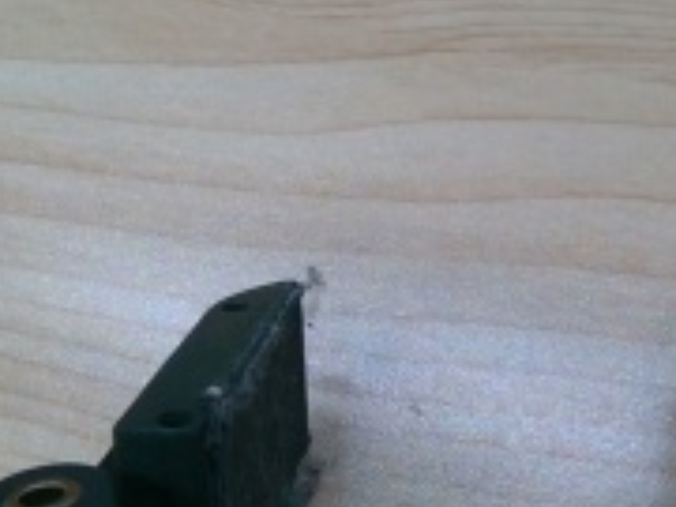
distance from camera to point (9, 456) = 113 mm
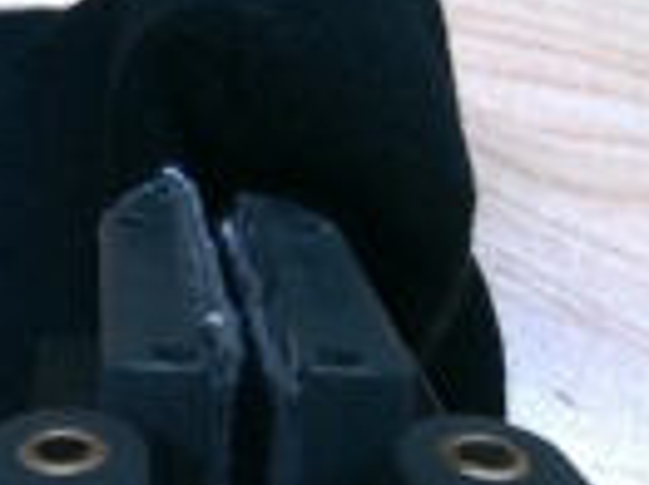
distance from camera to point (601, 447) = 148 mm
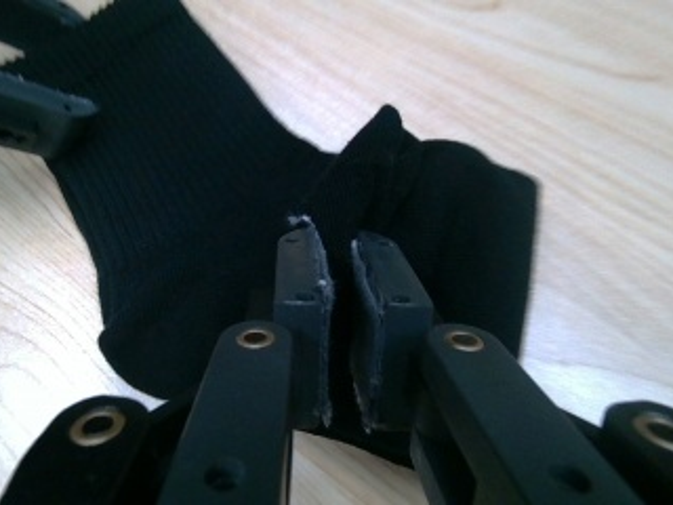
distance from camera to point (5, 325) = 138 mm
